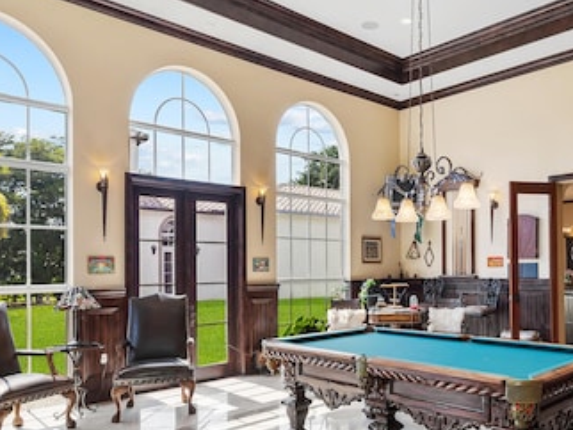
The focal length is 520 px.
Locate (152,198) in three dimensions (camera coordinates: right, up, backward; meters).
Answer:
(-1.41, 0.15, -6.27)

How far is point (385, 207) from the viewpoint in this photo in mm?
4612

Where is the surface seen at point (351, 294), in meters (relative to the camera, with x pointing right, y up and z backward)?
(1.00, -1.20, -7.77)

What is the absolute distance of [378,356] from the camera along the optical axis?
11.1ft

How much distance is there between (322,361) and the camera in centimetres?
347

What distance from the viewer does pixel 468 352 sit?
3335mm

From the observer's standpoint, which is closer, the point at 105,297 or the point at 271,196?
the point at 105,297

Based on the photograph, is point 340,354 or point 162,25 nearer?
point 340,354

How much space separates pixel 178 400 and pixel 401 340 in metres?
2.59

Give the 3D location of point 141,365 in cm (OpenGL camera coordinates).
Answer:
(-125, -137, -497)

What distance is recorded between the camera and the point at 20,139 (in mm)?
5678

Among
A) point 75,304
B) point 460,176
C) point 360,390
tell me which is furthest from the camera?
point 460,176

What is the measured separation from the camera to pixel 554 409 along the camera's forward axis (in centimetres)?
260

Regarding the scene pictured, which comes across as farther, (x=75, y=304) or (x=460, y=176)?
(x=460, y=176)

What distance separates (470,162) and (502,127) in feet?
2.28

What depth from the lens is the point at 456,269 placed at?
24.8 feet

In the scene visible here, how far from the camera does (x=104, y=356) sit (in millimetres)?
5678

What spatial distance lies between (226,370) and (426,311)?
2.63m

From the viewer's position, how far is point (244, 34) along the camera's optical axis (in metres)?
6.58

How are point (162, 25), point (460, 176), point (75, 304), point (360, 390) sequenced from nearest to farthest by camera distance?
point (360, 390), point (75, 304), point (162, 25), point (460, 176)

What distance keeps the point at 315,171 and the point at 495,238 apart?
2.77 metres

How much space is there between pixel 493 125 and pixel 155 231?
187 inches

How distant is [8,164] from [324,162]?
3850 mm
